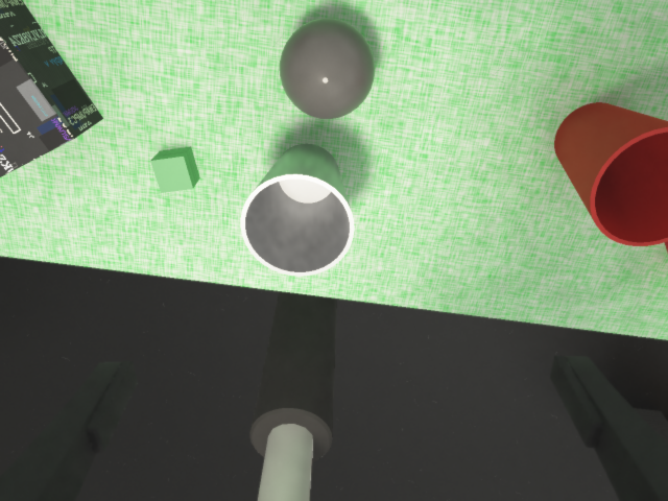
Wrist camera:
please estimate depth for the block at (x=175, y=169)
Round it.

The block at (x=175, y=169) sits about 17 in away.

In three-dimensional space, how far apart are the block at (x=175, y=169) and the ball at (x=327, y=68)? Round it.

Approximately 6 in.

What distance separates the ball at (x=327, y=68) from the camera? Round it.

Maybe 13 in.

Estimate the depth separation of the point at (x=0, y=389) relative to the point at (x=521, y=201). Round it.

That's about 48 in.

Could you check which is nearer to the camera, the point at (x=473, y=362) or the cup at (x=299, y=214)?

It's the cup at (x=299, y=214).

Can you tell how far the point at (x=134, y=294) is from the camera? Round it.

Approximately 58 in.

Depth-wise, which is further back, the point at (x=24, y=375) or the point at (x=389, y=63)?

The point at (x=24, y=375) is further away.

